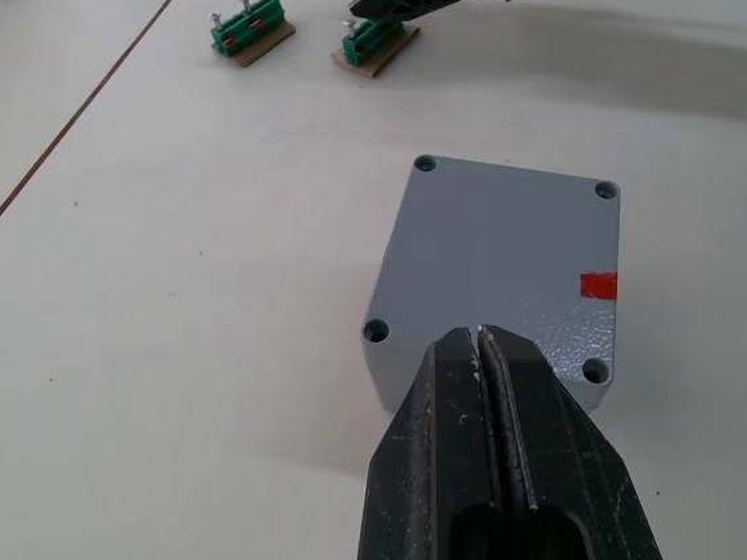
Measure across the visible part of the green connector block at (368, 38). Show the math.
Real size: about 3.2 cm
Edge pixels: (345, 57), (389, 22)
Size in the image = sqrt((389 - 345)^2 + (57 - 22)^2) = 56 px
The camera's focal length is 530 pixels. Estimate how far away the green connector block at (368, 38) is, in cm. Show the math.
Depth = focal length * real size / size in the image = 530 * 3.2 / 56 = 30.3 cm
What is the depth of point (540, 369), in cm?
7.5
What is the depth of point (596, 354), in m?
0.14
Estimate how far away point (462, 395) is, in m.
0.07
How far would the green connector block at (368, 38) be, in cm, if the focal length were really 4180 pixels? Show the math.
Depth = focal length * real size / size in the image = 4180 * 3.2 / 56 = 238.9 cm
